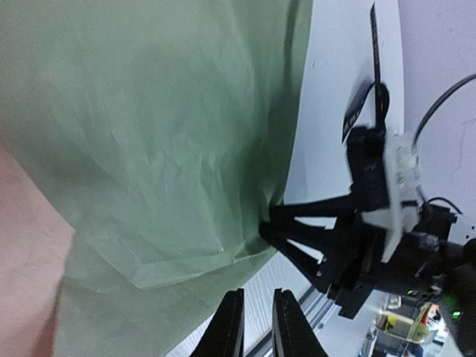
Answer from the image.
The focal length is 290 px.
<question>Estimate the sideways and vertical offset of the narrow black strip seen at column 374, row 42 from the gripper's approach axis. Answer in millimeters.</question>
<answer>Right: 175 mm, up: 73 mm.</answer>
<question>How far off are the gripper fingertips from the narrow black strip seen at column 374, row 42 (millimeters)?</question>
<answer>427 mm.</answer>
